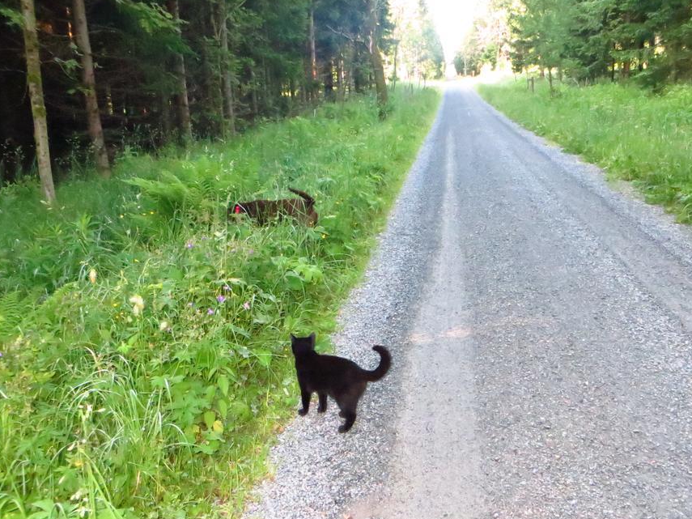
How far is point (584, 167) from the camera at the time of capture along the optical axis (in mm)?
10712

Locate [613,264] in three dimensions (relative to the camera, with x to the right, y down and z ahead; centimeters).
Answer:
(306, 5, 536)

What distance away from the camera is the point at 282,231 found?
5.68 meters

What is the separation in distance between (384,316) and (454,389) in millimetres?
1377

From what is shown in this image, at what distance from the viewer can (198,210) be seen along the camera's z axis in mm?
6225

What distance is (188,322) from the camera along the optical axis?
3731 millimetres

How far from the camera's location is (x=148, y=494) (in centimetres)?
257

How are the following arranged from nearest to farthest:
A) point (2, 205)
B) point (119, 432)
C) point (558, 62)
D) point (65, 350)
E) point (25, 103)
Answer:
point (119, 432) → point (65, 350) → point (2, 205) → point (25, 103) → point (558, 62)

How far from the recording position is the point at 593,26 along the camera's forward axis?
22.5 m

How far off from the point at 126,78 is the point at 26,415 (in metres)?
14.1

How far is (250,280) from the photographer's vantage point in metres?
4.62

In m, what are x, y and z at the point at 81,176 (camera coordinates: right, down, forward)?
(-5.86, -1.84, 10.66)

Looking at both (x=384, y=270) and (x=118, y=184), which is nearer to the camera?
(x=384, y=270)

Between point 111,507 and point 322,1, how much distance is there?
24109mm

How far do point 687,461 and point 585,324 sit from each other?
167cm

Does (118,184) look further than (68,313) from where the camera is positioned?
Yes

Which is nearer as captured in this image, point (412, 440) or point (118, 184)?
point (412, 440)

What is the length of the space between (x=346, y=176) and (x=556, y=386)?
639cm

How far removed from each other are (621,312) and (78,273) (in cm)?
541

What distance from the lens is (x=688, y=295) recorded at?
4.47m

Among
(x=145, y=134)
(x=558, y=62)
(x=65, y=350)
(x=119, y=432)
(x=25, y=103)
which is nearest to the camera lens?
(x=119, y=432)

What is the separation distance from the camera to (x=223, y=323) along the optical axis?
385 centimetres

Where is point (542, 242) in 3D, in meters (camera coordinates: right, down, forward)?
(2.63, -0.23, 6.28)
